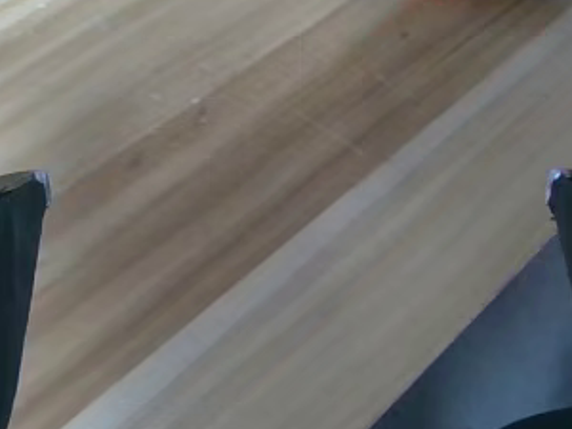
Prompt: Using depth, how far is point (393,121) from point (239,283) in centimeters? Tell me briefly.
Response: I get 8.1 centimeters.

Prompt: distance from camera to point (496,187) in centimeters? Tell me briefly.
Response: About 25.5 centimeters.

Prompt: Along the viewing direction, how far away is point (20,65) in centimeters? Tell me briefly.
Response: Close to 24.5 centimeters.

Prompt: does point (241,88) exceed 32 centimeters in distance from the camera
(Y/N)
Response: N

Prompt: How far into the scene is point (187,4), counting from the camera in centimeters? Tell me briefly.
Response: The depth is 27.0 centimeters.

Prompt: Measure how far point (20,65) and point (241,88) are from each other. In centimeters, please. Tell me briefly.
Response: Approximately 7.5 centimeters.

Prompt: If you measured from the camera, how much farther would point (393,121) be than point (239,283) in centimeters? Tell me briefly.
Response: Estimated 3.6 centimeters.

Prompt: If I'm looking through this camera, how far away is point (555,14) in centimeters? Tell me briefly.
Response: I'd estimate 29.8 centimeters.

